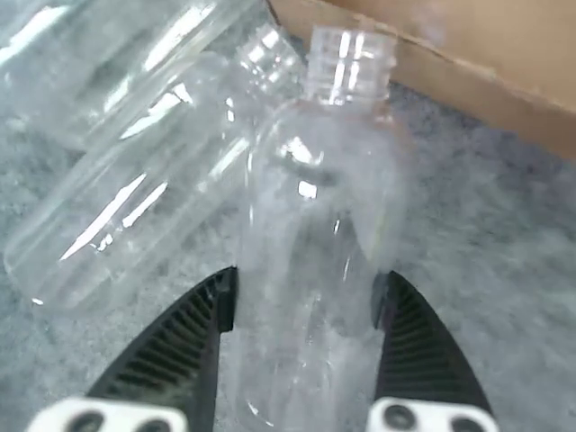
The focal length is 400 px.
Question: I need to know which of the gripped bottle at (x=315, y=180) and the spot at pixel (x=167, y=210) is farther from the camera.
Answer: The spot at pixel (x=167, y=210).

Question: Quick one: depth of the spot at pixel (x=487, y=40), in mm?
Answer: Somewhere near 148 mm.

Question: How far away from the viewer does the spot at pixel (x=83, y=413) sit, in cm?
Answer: That's 7.3 cm.

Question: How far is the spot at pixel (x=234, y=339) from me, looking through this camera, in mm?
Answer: 149 mm, roughly.

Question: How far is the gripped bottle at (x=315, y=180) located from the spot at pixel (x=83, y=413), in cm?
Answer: About 9.1 cm apart.

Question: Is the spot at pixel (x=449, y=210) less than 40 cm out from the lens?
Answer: Yep

